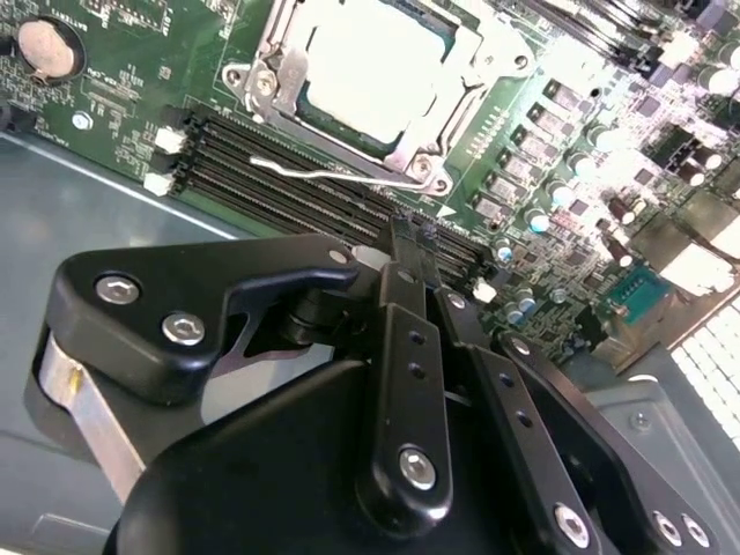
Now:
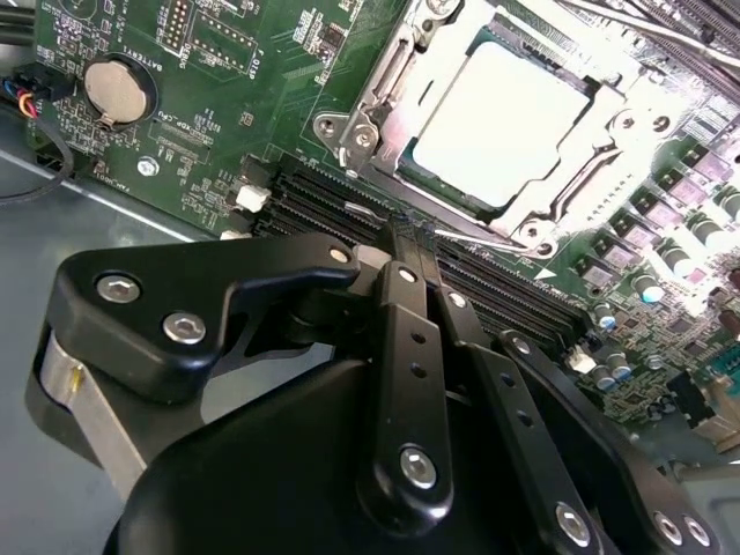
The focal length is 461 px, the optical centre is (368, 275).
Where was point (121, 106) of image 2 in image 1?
[52, 62]
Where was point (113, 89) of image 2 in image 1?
[44, 46]
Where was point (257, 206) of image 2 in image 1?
[175, 148]
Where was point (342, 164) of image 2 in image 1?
[249, 110]
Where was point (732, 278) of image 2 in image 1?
[611, 208]
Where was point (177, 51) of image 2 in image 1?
[99, 12]
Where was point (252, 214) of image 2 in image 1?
[171, 155]
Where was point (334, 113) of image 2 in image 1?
[240, 64]
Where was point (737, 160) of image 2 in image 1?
[592, 93]
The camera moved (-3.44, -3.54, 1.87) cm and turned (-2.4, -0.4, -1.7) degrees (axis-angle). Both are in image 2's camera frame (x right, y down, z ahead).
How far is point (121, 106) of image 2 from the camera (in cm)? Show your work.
In image 1: (52, 62)
Lens distortion: small
With the camera's turn undone = (52, 62) rotated by (2.4, 0.4, 1.7) degrees = (57, 30)
Shift in y = 30 − 106 = -76 px
Pixels from centre = 30 − 275 = -245 px
Depth = (focal length × move down − pixels from centre × move ahead) ÷ shift = (461 × (-3.54) − (-245) × 1.87) ÷ (-76) = (-1631.94 − (-458.15)) ÷ (-76) = -1173.79 ÷ (-76) = 15.4 cm
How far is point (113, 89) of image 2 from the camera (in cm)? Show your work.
In image 1: (44, 46)
Lens distortion: small
With the camera's turn undone = (44, 46) rotated by (2.4, 0.4, 1.7) degrees = (49, 13)
Shift in y = 13 − 89 = -76 px
Pixels from centre = 13 − 275 = -262 px
Depth = (focal length × move down − pixels from centre × move ahead) ÷ shift = (461 × (-3.54) − (-262) × 1.87) ÷ (-76) = (-1631.94 − (-489.94)) ÷ (-76) = -1142 ÷ (-76) = 15.0 cm
